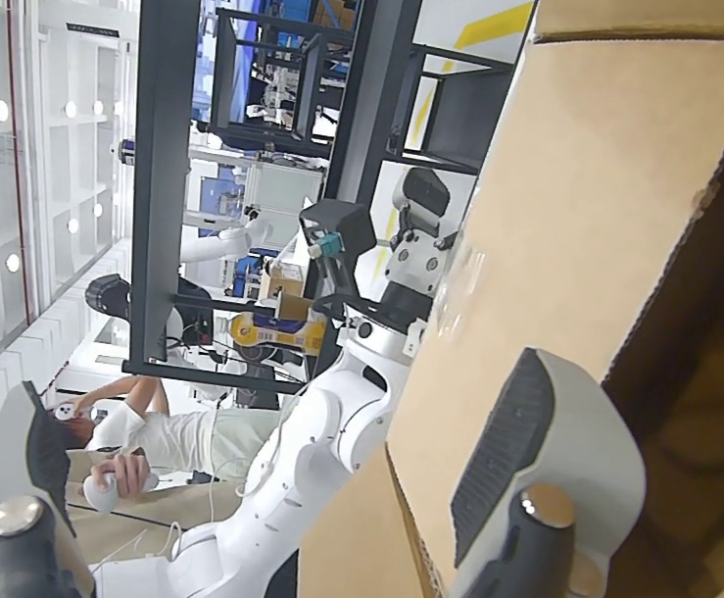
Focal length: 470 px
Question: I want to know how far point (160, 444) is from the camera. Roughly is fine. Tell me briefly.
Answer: Point (160, 444) sits about 125 centimeters away.

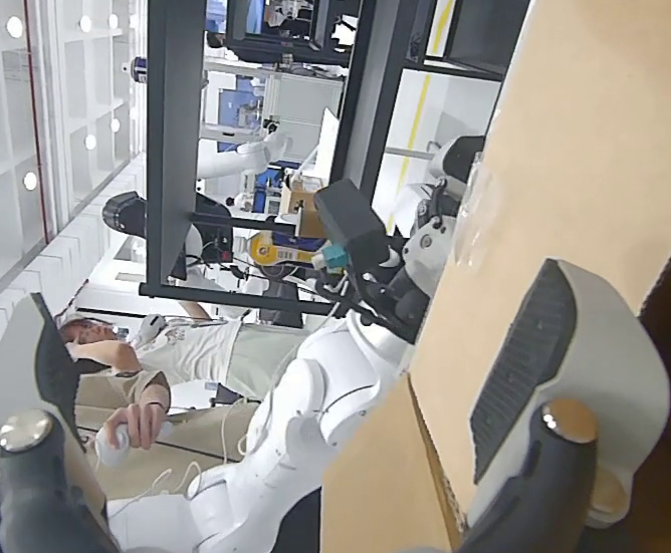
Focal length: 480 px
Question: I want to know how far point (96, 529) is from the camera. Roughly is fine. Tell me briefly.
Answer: Point (96, 529) sits about 7 centimeters away.

